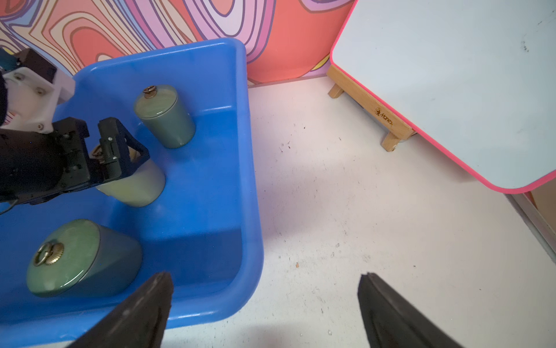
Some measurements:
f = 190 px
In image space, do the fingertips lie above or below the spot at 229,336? Above
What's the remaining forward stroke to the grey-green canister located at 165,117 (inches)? 11.3 inches
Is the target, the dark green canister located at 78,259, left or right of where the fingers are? Left
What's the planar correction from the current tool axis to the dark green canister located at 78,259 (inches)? 8.4 inches left, 3.5 inches down
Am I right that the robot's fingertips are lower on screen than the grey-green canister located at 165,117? Yes
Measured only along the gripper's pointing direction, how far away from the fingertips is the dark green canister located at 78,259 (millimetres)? 90 millimetres
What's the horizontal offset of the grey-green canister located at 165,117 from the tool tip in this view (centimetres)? 18.7 centimetres left
